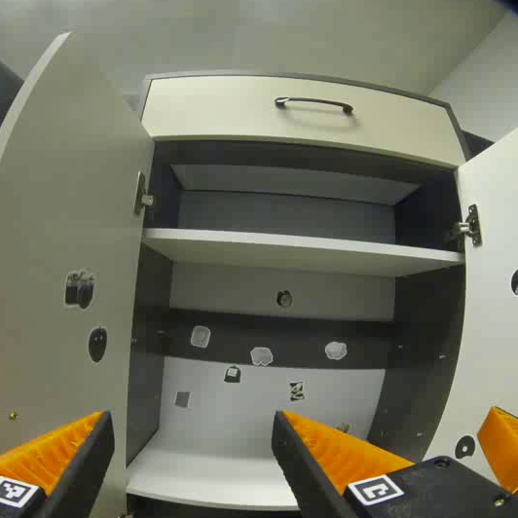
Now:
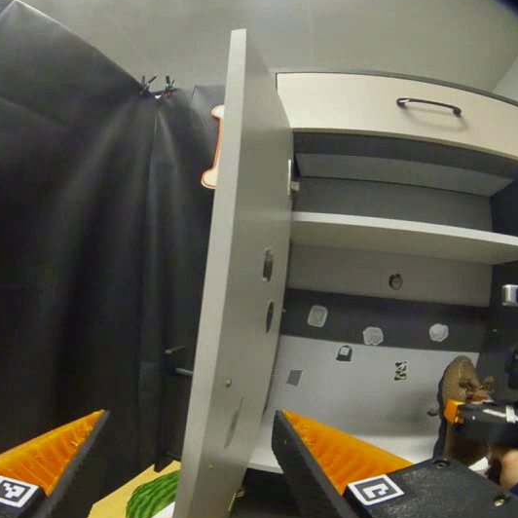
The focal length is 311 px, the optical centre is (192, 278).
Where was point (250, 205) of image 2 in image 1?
[26, 224]
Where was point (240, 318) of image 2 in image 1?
[23, 348]
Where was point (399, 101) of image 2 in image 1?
[278, 101]
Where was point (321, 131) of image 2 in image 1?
[190, 139]
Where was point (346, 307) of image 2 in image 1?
[231, 326]
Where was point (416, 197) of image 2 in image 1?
[308, 207]
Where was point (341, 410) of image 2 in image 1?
[234, 433]
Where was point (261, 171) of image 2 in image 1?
[57, 184]
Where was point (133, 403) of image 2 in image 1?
hidden
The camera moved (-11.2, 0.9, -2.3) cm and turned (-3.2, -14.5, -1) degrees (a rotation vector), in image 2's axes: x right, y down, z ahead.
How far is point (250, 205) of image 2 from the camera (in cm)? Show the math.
Match in image 1: (26, 224)
Lens distortion: too large to triangulate
Depth by eye ≈ 24.1 cm
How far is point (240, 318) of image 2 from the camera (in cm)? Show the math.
Match in image 1: (23, 348)
Lens distortion: too large to triangulate
Depth by eye ≈ 24.4 cm
